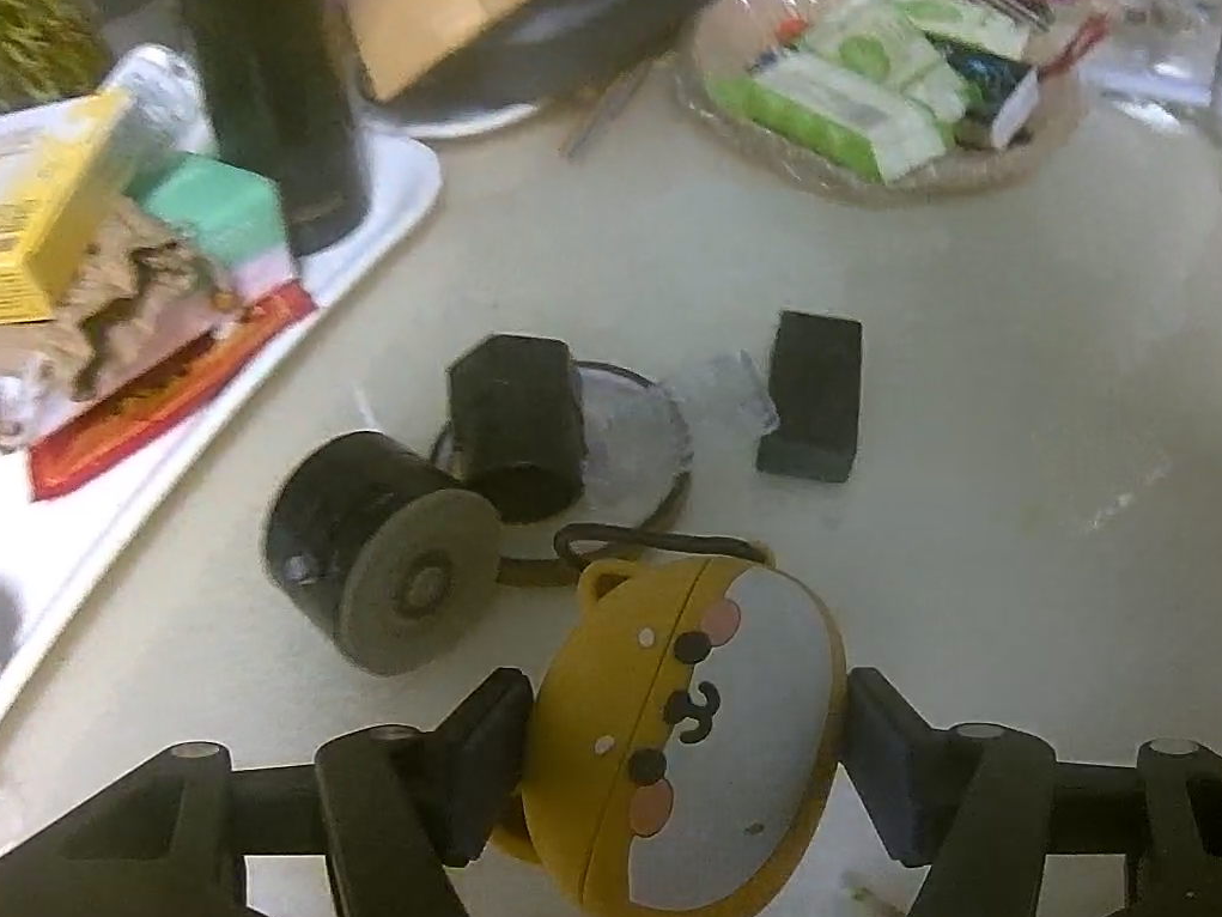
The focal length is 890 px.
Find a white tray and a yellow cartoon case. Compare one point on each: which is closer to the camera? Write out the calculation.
White tray: pixel (59, 544), depth: about 26.3 cm
Yellow cartoon case: pixel (684, 733), depth: about 12.8 cm
Depths: 12.8 < 26.3
Closer to the camera: yellow cartoon case
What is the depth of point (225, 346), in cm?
31.2
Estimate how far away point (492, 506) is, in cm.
26.1
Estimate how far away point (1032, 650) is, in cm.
25.6
